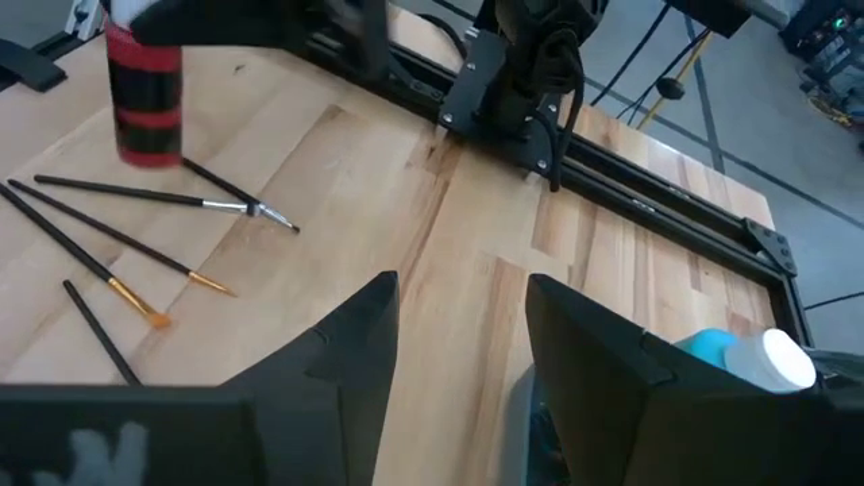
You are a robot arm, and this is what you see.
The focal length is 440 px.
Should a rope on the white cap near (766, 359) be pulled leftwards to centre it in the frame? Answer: yes
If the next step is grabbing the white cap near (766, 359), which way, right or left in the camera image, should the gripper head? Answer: right
